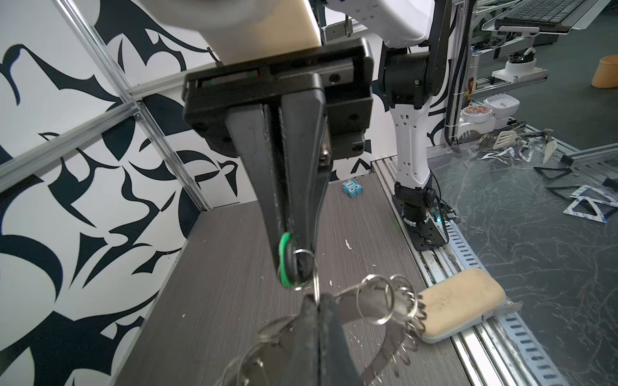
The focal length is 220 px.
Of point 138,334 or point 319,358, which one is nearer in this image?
point 319,358

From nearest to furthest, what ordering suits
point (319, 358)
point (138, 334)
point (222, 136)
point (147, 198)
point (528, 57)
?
1. point (319, 358)
2. point (222, 136)
3. point (138, 334)
4. point (147, 198)
5. point (528, 57)

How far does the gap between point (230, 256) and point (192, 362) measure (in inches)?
9.91

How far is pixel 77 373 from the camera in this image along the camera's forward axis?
44.6cm

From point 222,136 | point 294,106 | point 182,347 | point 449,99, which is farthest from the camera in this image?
point 449,99

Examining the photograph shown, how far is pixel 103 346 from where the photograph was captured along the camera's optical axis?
19.60 inches

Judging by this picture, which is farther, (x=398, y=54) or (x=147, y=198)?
(x=147, y=198)

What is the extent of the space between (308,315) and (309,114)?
7.6cm

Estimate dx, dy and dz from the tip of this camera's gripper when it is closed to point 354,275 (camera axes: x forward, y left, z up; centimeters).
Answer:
(43.2, -9.3, -15.7)

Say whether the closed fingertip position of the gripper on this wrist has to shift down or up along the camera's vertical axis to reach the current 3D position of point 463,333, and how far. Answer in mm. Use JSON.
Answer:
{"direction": "down", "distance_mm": 203}

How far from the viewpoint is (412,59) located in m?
0.350

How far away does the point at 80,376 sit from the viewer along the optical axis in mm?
450

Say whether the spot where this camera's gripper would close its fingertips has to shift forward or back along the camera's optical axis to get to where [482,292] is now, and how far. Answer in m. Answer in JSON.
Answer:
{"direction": "forward", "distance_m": 0.298}

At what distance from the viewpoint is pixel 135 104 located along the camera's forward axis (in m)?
0.676

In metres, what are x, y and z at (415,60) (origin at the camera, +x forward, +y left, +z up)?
(0.346, -0.158, 0.185)

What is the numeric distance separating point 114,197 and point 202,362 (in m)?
0.467

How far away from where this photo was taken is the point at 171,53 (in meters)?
0.628

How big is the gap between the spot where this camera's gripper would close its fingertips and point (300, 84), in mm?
94

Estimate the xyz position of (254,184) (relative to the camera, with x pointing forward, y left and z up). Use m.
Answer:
(0.096, 0.028, 0.000)

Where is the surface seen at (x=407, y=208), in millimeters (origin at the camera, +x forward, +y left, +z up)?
(569, -238, -60)

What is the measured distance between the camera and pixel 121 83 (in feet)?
2.116

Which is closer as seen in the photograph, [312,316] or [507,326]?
[312,316]

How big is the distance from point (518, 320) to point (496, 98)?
0.777 meters

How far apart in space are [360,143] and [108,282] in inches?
28.31

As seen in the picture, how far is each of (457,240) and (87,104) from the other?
1.004 meters

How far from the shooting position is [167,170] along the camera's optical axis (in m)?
0.786

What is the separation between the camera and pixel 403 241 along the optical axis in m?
0.565
